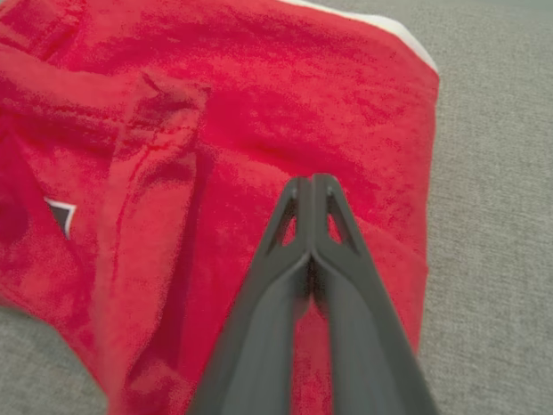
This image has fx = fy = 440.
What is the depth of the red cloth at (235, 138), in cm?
13.1
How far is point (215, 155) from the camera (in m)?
0.127
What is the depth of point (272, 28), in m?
0.139
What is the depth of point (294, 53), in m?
0.141
